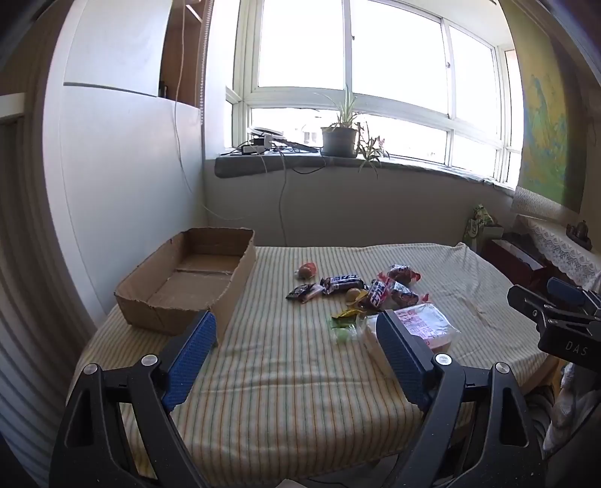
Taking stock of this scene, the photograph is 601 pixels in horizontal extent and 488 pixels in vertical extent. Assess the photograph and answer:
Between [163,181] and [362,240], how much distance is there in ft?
2.42

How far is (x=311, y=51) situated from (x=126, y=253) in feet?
5.37

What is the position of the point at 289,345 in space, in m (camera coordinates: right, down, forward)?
(-0.008, 0.121, 0.275)

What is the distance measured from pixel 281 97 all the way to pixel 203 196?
96.5cm

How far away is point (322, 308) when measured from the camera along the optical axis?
1.149 ft

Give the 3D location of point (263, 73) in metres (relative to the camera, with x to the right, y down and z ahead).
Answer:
(-0.217, -1.192, 1.223)

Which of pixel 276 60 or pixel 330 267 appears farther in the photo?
pixel 276 60

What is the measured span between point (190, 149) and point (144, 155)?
26.7cm

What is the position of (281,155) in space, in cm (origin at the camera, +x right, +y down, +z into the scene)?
(-4.9, -32.6, 76.1)

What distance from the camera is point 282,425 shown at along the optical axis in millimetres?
177

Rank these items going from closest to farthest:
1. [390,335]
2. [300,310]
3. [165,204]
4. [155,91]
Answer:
[390,335] → [300,310] → [155,91] → [165,204]

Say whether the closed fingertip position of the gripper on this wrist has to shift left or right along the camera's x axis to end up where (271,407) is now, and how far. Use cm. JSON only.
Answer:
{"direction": "left", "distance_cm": 2.4}

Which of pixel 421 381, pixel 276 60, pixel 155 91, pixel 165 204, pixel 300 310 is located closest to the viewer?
pixel 421 381

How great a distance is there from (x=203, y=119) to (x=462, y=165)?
1933mm

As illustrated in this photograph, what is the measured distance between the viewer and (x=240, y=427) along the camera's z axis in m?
0.17

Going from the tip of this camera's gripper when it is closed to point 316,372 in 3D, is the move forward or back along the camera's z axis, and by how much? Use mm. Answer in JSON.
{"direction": "forward", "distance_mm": 108}

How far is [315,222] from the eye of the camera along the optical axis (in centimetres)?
86.3

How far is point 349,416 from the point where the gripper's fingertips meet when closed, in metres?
0.15

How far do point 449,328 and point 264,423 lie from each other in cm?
24.1

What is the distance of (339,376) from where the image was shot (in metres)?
0.23

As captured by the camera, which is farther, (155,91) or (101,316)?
(155,91)

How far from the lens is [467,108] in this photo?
1267 mm

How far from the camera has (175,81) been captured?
23.15 inches

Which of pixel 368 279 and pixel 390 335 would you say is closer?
pixel 390 335

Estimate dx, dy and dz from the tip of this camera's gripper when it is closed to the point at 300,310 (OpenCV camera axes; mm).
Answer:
(7, 58, 213)

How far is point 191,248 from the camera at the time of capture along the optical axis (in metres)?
0.48

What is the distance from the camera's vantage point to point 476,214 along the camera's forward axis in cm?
82.8
